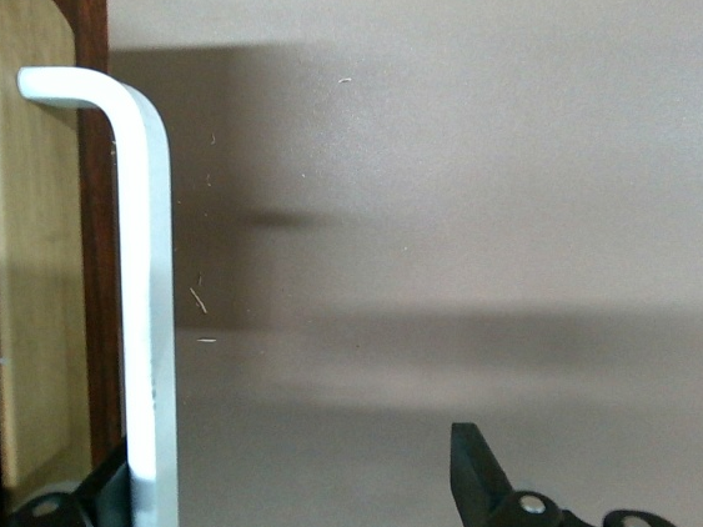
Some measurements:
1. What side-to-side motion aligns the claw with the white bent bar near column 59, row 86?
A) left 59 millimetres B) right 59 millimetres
A) left 59 millimetres
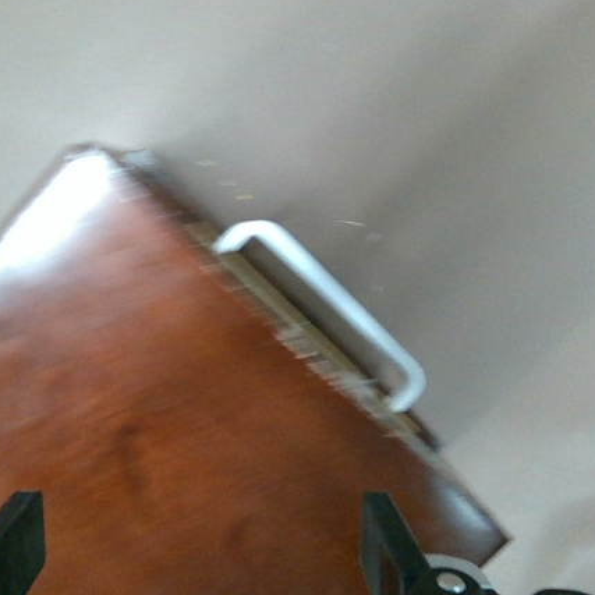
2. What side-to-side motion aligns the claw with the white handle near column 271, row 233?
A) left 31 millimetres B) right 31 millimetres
B) right 31 millimetres
